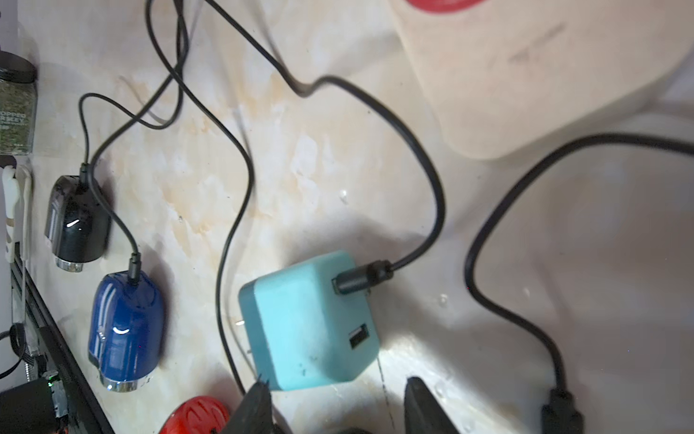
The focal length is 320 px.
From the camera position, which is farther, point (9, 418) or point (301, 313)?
point (9, 418)

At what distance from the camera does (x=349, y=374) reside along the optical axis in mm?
105

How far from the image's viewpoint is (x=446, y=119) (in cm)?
7.7

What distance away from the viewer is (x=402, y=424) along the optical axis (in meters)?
0.120

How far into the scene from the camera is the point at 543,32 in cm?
6.5

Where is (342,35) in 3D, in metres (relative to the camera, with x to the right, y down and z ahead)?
(-0.002, -0.066, 0.124)

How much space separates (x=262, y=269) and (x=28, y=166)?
45.9cm

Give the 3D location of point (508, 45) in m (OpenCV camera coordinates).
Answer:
(0.034, -0.034, 0.069)

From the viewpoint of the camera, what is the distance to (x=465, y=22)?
7.3 centimetres

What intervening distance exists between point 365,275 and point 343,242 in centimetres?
2.8

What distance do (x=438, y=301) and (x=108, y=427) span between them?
14.41 inches

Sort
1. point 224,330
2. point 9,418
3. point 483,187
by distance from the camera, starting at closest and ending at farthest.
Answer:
1. point 483,187
2. point 224,330
3. point 9,418

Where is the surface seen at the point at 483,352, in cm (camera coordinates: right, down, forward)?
(4.3, 4.0, 10.3)

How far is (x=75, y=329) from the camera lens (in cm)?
34.2

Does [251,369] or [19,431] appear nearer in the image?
[251,369]

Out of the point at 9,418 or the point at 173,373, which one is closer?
the point at 173,373

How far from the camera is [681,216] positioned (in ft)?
0.250

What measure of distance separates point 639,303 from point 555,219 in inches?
1.02

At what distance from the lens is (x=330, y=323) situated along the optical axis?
0.348 feet

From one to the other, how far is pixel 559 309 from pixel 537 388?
2.3 cm

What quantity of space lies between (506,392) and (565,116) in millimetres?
77

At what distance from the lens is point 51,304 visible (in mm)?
389

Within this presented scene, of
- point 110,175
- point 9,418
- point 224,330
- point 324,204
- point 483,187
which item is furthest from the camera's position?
point 9,418
